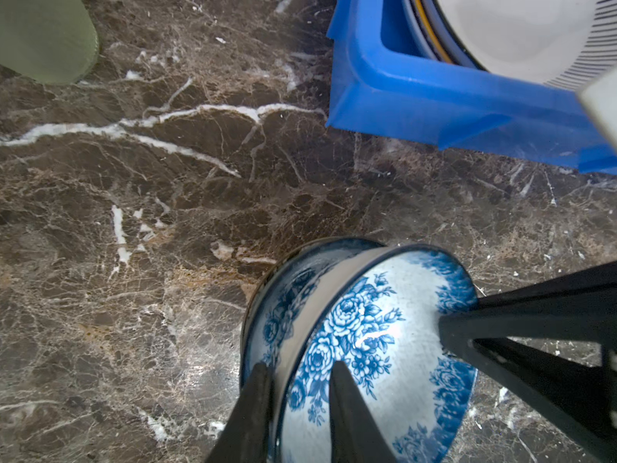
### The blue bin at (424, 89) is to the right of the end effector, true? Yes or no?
Yes.

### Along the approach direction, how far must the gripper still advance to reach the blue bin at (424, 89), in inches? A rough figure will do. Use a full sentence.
Measured along the approach axis, the fingertips are short of the blue bin at (424, 89) by 3 inches.

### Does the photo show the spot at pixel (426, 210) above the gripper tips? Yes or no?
Yes.

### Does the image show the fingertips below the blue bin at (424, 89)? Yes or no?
Yes.

